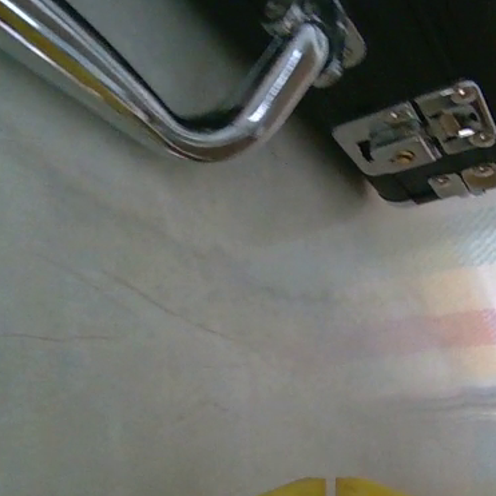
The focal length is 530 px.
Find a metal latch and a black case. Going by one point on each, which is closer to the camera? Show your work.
Metal latch: at (411, 134), depth ≈ 14.0 cm
Black case: at (435, 39), depth ≈ 11.5 cm
Compare the depths: 11.5 < 14.0
Closer to the camera: black case
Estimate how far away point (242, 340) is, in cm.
11.6
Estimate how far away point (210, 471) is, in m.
0.102
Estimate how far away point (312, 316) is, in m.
0.145
